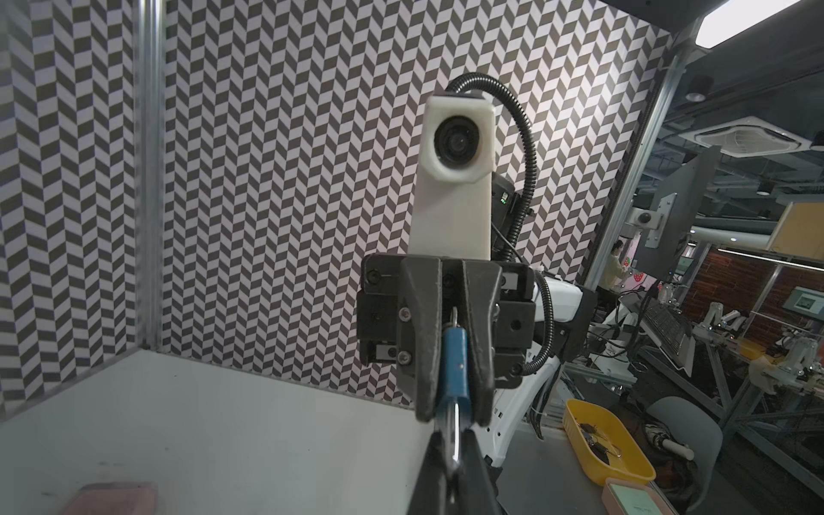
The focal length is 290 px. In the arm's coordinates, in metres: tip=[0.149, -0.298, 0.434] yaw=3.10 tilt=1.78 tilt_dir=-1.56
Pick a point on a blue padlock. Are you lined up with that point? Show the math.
Blue padlock: pixel (454, 365)
Going straight down, the gripper lands at: (443, 450)
Gap right in the picture ≈ -0.002 m
Gap up in the picture ≈ 0.008 m
Picture right, in the arm's axes = (cos(yaw), sin(yaw)) = (cos(3.10), sin(3.10)) = (-0.999, 0.042)
Picture up, in the arm's axes = (-sin(yaw), cos(yaw)) = (-0.042, -0.999)
Move = gap right × picture right + gap up × picture up = -0.002 × (-0.999, 0.042) + 0.008 × (-0.042, -0.999) = (0.002, -0.008) m
Goal = tip + move = (0.149, -0.298) + (0.002, -0.008) = (0.151, -0.306) m
Distance to move = √(0.002² + (-0.008)²) = 0.008 m
Lined up (within 0.02 m)? 0.008 < 0.02, so yes
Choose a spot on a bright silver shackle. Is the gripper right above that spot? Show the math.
Bright silver shackle: pixel (454, 428)
Going straight down, the gripper lands at: (443, 450)
Gap right in the picture ≈ -0.001 m
Gap up in the picture ≈ -0.008 m, ignoring height (the point only appears above the landing spot because of the viewpoint)
Picture right, in the arm's axes = (cos(yaw), sin(yaw)) = (cos(3.10), sin(3.10)) = (-0.999, 0.042)
Picture up, in the arm's axes = (-sin(yaw), cos(yaw)) = (-0.042, -0.999)
Move = gap right × picture right + gap up × picture up = -0.001 × (-0.999, 0.042) + (-0.008) × (-0.042, -0.999) = (0.001, 0.008) m
Goal = tip + move = (0.149, -0.298) + (0.001, 0.008) = (0.150, -0.290) m
Distance to move = √(0.001² + 0.008²) = 0.008 m
Lined up (within 0.02 m)? 0.008 < 0.02, so yes
